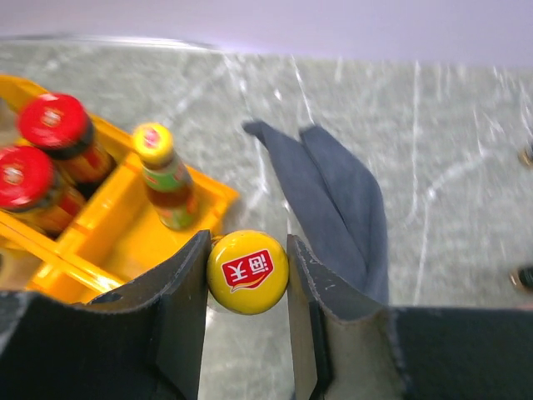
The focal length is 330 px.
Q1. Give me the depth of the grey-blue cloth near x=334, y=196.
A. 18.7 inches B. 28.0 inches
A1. A

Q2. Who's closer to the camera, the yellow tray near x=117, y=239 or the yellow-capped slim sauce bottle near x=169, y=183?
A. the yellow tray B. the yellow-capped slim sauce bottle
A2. B

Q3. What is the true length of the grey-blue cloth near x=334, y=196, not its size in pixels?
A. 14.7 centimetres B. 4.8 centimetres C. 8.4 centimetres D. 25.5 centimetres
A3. D

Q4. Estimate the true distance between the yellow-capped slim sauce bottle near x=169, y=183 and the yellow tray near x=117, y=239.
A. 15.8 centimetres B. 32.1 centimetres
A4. A

